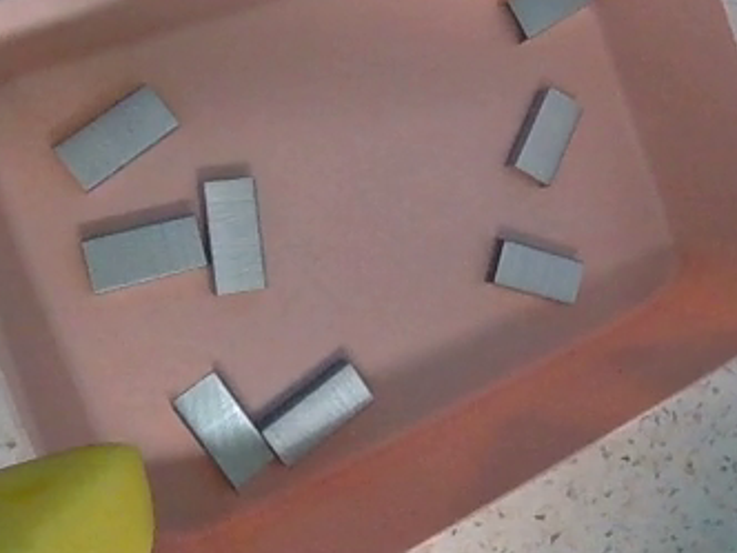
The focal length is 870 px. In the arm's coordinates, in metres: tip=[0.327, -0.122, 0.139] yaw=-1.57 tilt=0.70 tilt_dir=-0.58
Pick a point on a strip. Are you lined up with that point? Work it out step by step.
Strip: pixel (140, 118)
Going straight down, the gripper lands at: (242, 366)
Error right in the picture ~ -0.025 m
Error up in the picture ~ 0.057 m
Picture right, in the arm's axes = (cos(yaw), sin(yaw)) = (cos(-1.57), sin(-1.57)) = (0.001, -1.000)
Picture up, in the arm's axes = (-sin(yaw), cos(yaw)) = (1.000, 0.001)
Move = error right * picture right + error up * picture up = -0.025 * (0.001, -1.000) + 0.057 * (1.000, 0.001) = (0.057, 0.025) m
Target = tip + move = (0.327, -0.122) + (0.057, 0.025) = (0.384, -0.097) m
Length of the move = sqrt(0.057**2 + 0.025**2) = 0.062 m
Lined up (within 0.02 m)? 0.062 >= 0.02, so no
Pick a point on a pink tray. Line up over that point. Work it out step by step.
Pink tray: pixel (334, 52)
Going straight down, the gripper lands at: (242, 366)
Error right in the picture ~ 0.021 m
Error up in the picture ~ 0.078 m
Picture right, in the arm's axes = (cos(yaw), sin(yaw)) = (cos(-1.57), sin(-1.57)) = (0.001, -1.000)
Picture up, in the arm's axes = (-sin(yaw), cos(yaw)) = (1.000, 0.001)
Move = error right * picture right + error up * picture up = 0.021 * (0.001, -1.000) + 0.078 * (1.000, 0.001) = (0.078, -0.021) m
Target = tip + move = (0.327, -0.122) + (0.078, -0.021) = (0.405, -0.143) m
Length of the move = sqrt(0.078**2 + (-0.021)**2) = 0.081 m
Already lined up (within 0.02 m)? 0.081 >= 0.02, so no
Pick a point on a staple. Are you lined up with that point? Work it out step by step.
Staple: pixel (549, 125)
Going straight down, the gripper lands at: (242, 366)
Error right in the picture ~ 0.081 m
Error up in the picture ~ 0.062 m
Picture right, in the arm's axes = (cos(yaw), sin(yaw)) = (cos(-1.57), sin(-1.57)) = (0.001, -1.000)
Picture up, in the arm's axes = (-sin(yaw), cos(yaw)) = (1.000, 0.001)
Move = error right * picture right + error up * picture up = 0.081 * (0.001, -1.000) + 0.062 * (1.000, 0.001) = (0.062, -0.081) m
Target = tip + move = (0.327, -0.122) + (0.062, -0.081) = (0.389, -0.203) m
Length of the move = sqrt(0.062**2 + (-0.081)**2) = 0.102 m
Lined up (within 0.02 m)? 0.102 >= 0.02, so no
